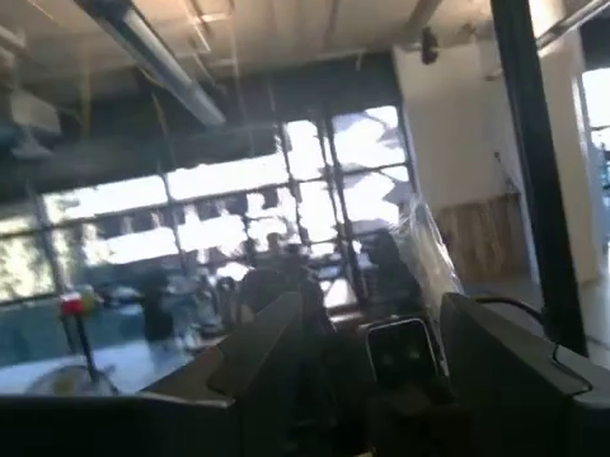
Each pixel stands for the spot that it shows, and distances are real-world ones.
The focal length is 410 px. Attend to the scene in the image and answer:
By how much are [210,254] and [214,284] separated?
0.326 m

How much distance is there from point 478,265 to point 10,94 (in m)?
5.082

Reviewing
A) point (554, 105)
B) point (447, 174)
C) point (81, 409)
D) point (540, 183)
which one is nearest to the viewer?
point (81, 409)

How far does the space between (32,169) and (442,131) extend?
14.690 ft

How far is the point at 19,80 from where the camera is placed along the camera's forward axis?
412.8 centimetres

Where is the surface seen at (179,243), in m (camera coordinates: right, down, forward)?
(-1.314, 0.157, 4.487)

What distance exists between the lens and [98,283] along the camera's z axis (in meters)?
4.508

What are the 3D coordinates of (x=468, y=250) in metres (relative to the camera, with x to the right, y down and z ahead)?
(1.829, 0.250, 4.453)

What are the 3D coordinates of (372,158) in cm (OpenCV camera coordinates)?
(77.0, -78.9, 457.7)

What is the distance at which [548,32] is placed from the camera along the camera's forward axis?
305.5cm

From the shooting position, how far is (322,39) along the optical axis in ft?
13.691

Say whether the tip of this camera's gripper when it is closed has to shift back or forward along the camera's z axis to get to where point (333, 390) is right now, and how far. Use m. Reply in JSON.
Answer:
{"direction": "forward", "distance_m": 0.117}

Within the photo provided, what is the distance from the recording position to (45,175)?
15.125 feet

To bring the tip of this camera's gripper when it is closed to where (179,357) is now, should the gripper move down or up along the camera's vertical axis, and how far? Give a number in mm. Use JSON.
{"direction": "down", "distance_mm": 1262}

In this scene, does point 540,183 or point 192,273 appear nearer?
point 540,183

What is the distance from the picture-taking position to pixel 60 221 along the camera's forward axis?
14.989 ft

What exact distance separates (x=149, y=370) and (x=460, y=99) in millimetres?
4283

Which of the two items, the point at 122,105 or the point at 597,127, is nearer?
the point at 597,127

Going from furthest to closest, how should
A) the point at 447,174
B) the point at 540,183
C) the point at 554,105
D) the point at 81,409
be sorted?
the point at 447,174
the point at 554,105
the point at 540,183
the point at 81,409

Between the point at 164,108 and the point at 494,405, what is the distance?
5000 millimetres

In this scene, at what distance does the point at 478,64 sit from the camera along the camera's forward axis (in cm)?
445.2

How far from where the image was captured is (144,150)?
181.50 inches

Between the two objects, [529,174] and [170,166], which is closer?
[529,174]

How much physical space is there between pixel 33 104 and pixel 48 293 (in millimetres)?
1964

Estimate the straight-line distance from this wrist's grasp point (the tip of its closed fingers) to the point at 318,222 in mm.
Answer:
4416

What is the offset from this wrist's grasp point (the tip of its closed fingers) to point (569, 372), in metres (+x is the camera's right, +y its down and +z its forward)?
(0.022, 0.003, -0.048)

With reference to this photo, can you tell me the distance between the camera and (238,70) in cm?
451.4
